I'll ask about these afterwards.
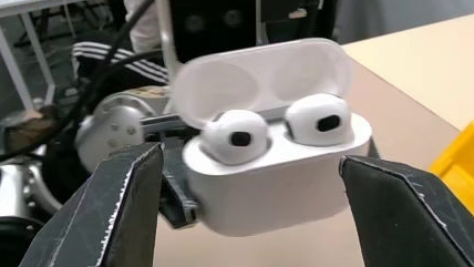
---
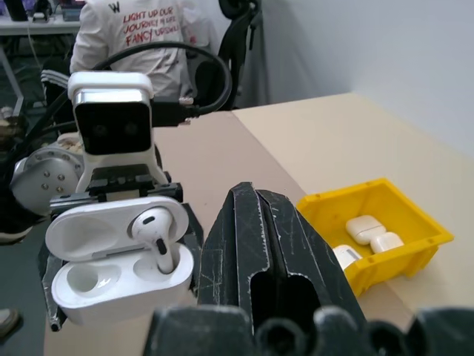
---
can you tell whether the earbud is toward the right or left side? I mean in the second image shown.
Left.
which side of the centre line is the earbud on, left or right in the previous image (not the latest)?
Right.
